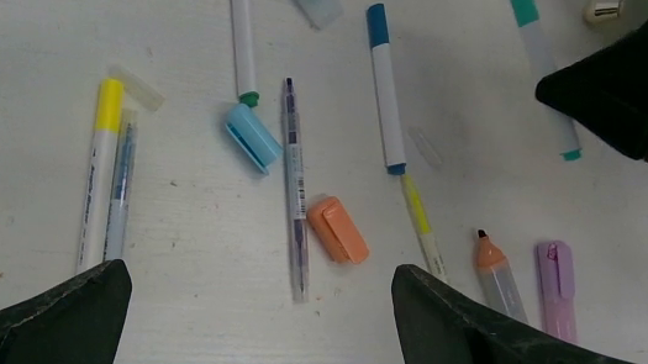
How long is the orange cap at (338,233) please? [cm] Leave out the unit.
4.5
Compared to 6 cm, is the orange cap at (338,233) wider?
no
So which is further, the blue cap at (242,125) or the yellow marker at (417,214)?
yellow marker
